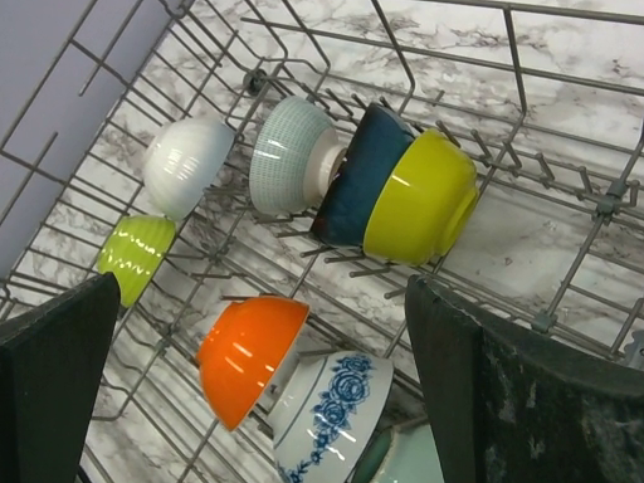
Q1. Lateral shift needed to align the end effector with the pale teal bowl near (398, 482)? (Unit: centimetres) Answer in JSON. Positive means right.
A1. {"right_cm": 7.3}

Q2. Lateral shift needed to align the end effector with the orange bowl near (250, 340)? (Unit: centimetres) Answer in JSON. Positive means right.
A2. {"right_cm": -1.4}

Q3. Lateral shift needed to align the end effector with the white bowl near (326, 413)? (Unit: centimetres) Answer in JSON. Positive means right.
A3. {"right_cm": 3.6}

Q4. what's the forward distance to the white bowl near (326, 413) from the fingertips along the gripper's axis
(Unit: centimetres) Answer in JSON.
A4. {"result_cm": 2.6}

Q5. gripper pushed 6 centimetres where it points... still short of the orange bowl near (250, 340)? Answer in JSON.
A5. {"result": true}

